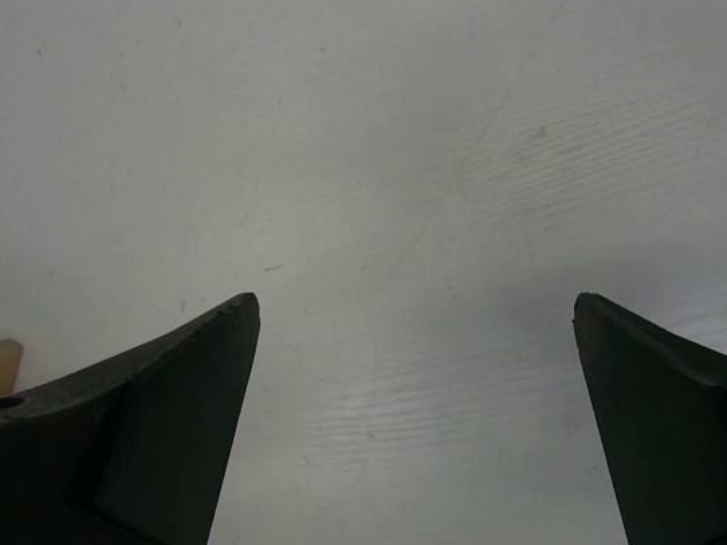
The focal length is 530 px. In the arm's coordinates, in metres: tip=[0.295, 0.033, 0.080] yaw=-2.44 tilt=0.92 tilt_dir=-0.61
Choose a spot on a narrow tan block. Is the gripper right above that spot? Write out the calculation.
Narrow tan block: at (3, 356)
Going straight down, the gripper lands at: (488, 271)
Error right in the image ≈ -0.305 m
Error up in the image ≈ -0.059 m
Image right, in the arm's axes = (cos(yaw), sin(yaw)) = (cos(-2.44), sin(-2.44)) = (-0.764, -0.645)
Image up, in the arm's axes = (-sin(yaw), cos(yaw)) = (0.645, -0.764)
Move = error right × image right + error up × image up = -0.305 × (-0.764, -0.645) + (-0.059) × (0.645, -0.764) = (0.195, 0.242) m
New position = tip + move = (0.295, 0.033) + (0.195, 0.242) = (0.490, 0.275) m
Length of the move = √(0.195² + 0.242²) = 0.311 m
Lined up (within 0.02 m)? 0.311 ≥ 0.02, so no
